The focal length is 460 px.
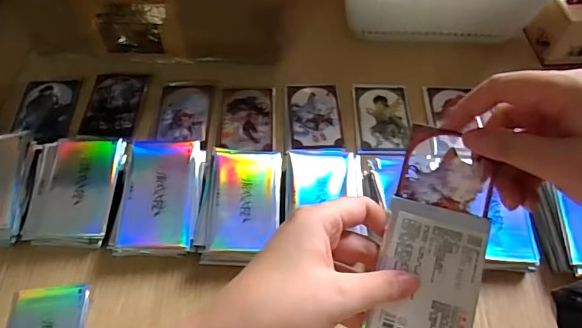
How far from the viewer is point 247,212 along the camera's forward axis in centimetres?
39.1

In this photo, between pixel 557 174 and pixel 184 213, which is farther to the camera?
pixel 184 213

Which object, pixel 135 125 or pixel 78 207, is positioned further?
pixel 135 125

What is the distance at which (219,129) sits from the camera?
0.471m

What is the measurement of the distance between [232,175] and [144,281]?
11.4 centimetres

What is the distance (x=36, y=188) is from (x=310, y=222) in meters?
0.284

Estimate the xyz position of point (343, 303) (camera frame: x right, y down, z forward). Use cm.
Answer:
(2.7, 7.0, 23.2)

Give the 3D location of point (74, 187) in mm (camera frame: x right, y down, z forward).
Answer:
(-191, 21, 407)

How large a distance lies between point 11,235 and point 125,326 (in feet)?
0.421

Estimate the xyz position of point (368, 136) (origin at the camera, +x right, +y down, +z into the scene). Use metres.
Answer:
(0.080, -0.028, 0.472)

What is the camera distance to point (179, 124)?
1.561 ft

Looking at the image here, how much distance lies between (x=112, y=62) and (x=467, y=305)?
17.73 inches

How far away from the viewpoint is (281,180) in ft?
1.346

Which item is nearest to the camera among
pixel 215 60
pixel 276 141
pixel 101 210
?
pixel 101 210

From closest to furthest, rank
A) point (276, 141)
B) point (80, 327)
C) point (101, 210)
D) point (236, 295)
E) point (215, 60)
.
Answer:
1. point (236, 295)
2. point (80, 327)
3. point (101, 210)
4. point (276, 141)
5. point (215, 60)

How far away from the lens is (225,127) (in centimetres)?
47.3

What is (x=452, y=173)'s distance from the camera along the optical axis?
281 mm

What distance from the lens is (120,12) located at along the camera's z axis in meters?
0.484

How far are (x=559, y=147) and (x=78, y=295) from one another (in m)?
0.361

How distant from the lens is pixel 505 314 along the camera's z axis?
377 millimetres

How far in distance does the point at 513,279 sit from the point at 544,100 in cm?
20.9

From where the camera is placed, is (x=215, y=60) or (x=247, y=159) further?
(x=215, y=60)

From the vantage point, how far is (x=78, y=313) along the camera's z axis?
0.369 metres
